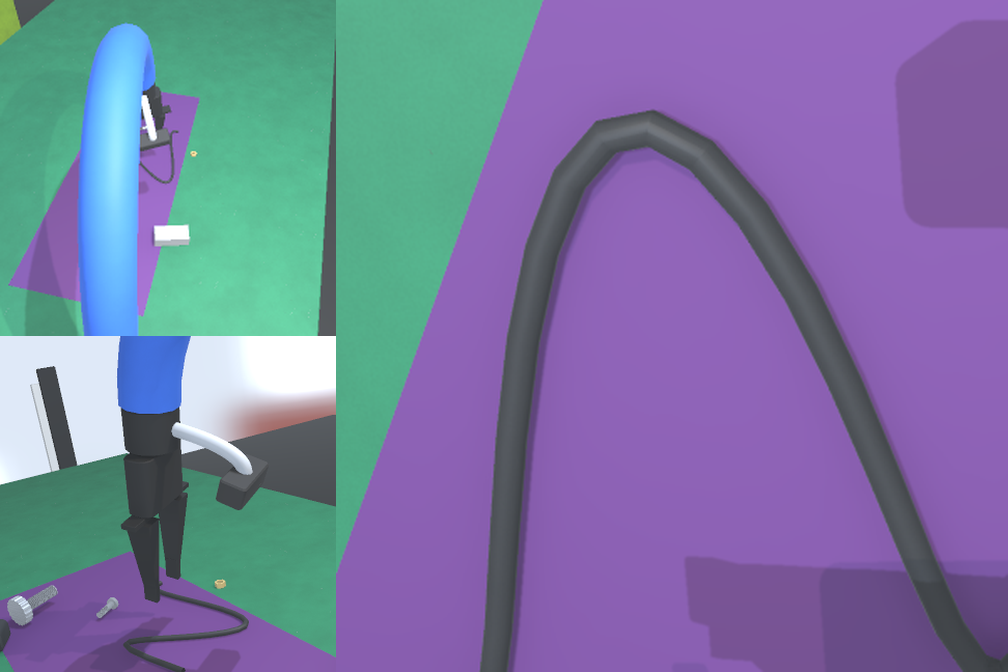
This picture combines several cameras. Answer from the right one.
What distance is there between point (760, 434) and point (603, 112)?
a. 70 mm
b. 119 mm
a.
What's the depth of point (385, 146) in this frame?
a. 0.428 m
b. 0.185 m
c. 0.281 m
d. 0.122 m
b.
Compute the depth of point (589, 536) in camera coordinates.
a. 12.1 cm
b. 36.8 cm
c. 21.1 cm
c.
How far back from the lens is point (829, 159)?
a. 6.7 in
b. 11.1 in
a.
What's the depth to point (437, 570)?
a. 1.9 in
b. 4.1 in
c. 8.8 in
c.
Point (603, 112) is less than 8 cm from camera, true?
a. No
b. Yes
a.
